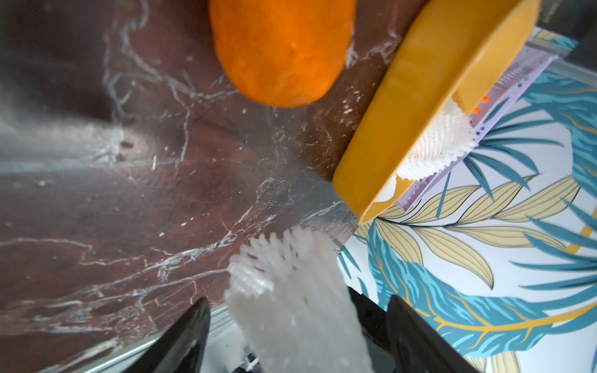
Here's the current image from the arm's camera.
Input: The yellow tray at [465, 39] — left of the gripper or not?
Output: no
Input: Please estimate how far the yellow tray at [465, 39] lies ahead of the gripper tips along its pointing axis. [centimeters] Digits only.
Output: 12.0
